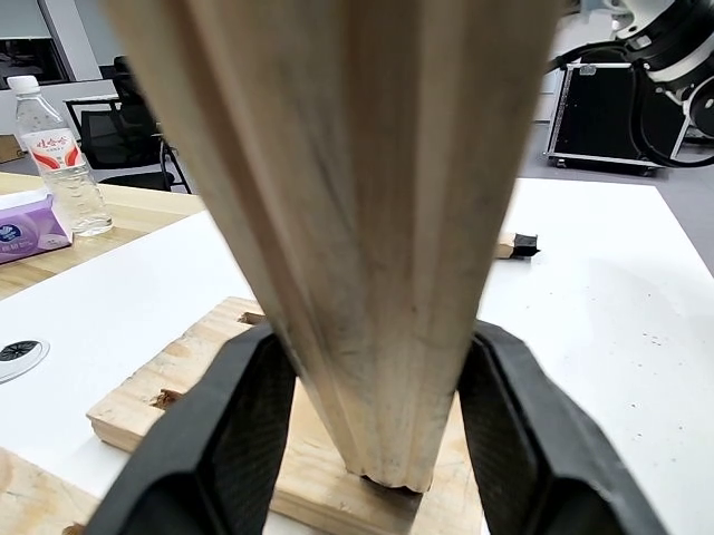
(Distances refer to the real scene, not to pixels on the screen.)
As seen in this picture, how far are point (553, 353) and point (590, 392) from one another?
0.037 metres

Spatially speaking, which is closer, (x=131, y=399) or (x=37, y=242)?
(x=131, y=399)

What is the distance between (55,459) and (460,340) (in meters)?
0.246

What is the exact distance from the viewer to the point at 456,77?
36 mm

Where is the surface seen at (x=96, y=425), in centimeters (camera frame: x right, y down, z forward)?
(-15.5, 7.4, 19.3)

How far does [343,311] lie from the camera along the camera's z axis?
5.9 centimetres

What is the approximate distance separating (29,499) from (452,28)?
0.236 meters

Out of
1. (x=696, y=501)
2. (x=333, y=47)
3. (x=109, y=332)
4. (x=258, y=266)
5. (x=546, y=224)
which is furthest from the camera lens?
(x=546, y=224)

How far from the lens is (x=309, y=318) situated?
0.062m

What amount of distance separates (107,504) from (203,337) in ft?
0.657

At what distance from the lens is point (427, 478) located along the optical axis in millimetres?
115

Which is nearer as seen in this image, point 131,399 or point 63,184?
point 131,399

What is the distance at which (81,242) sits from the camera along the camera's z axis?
0.457m

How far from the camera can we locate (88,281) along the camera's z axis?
1.100 ft

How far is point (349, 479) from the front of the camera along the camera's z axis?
149mm

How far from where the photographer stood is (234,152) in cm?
4.3

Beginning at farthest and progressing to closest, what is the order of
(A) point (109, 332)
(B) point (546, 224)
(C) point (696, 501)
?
(B) point (546, 224)
(A) point (109, 332)
(C) point (696, 501)

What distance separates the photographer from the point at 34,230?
450mm

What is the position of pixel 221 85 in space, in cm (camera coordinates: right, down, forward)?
(-1.6, -2.3, 3.7)

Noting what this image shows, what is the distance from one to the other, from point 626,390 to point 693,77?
240 millimetres

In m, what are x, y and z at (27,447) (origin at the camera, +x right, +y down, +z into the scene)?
(-0.200, 0.089, 0.194)

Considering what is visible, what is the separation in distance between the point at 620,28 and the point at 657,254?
0.244 meters

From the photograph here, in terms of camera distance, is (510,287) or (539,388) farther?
(510,287)
